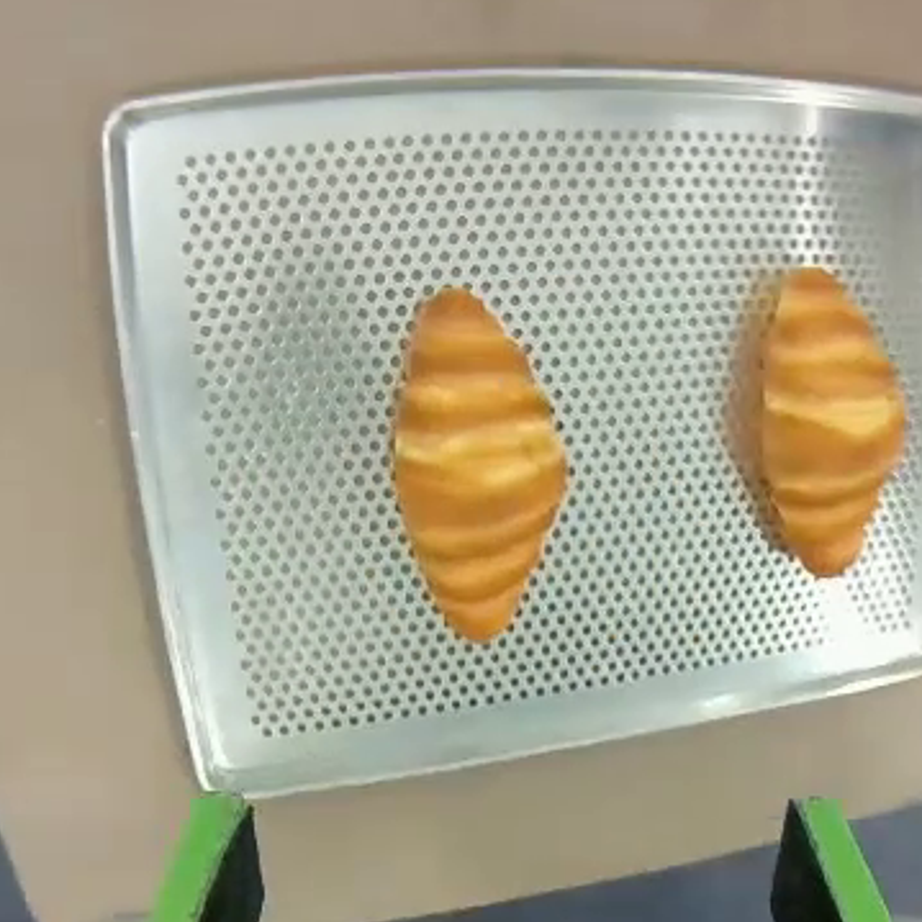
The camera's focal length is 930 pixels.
<question>If a slot were just wide enough for the croissant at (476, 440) to pass through, could the holey silver tray at (617, 209) pass through it too?</question>
<answer>No</answer>
<question>If the holey silver tray at (617, 209) were tagged 'large' and the croissant tagged 'small', would the tags be wrong?</question>
<answer>No</answer>
<question>After spinning the image half a turn, is the holey silver tray at (617, 209) on the right-hand side?</question>
<answer>No</answer>
